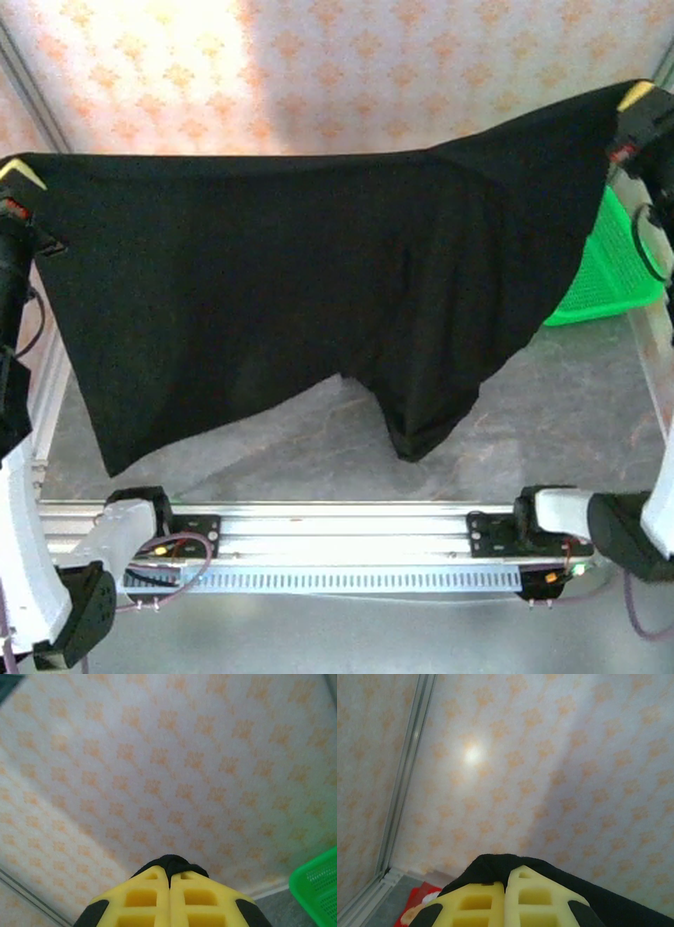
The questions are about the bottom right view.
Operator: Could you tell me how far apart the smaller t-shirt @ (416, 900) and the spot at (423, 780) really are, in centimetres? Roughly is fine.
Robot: Approximately 37 centimetres.
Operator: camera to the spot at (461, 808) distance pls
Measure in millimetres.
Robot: Approximately 672 millimetres.
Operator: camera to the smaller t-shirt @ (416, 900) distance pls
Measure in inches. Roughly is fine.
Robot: Approximately 25 inches.
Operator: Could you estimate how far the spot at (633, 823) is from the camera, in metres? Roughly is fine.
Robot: Approximately 0.65 metres.
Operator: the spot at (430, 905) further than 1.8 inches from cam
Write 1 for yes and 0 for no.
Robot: 1
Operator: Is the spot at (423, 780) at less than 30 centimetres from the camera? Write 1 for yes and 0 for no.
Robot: 0
